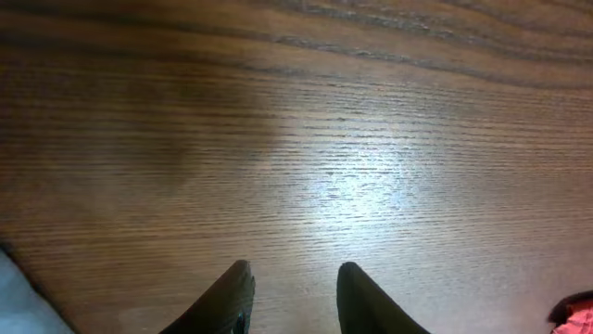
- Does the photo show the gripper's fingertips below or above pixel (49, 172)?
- The gripper's fingertips appear below pixel (49, 172) in the photo.
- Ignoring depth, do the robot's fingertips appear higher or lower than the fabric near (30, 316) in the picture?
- In the picture, the robot's fingertips appear higher than the fabric near (30, 316).
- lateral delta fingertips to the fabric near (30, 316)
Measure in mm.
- 105mm left or so.
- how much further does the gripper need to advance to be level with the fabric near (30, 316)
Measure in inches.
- 0.4in in the pointing direction.
